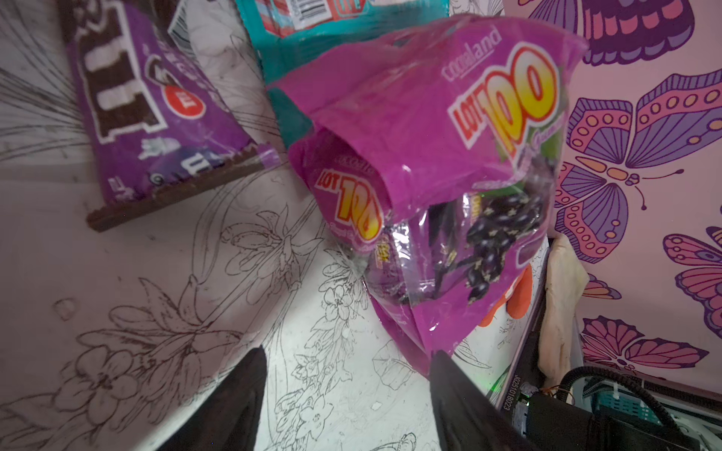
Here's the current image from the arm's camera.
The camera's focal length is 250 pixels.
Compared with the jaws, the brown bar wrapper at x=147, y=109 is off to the left.
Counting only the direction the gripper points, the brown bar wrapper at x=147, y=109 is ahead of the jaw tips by 0.6 in.
